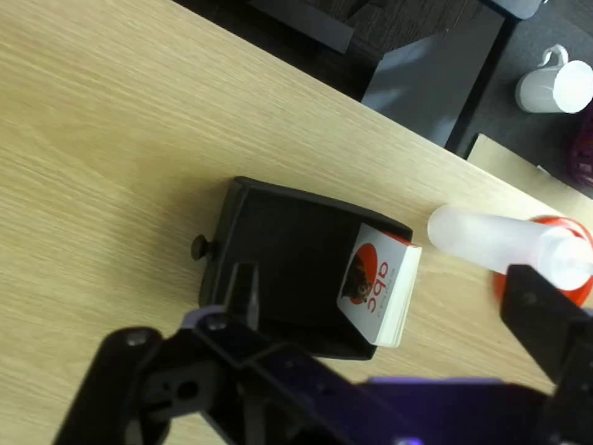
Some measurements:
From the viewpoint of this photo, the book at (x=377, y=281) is 41cm away.
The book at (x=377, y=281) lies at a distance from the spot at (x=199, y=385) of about 31cm.
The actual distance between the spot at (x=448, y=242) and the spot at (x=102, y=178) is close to 34cm.
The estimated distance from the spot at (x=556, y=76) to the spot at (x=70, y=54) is 63cm.
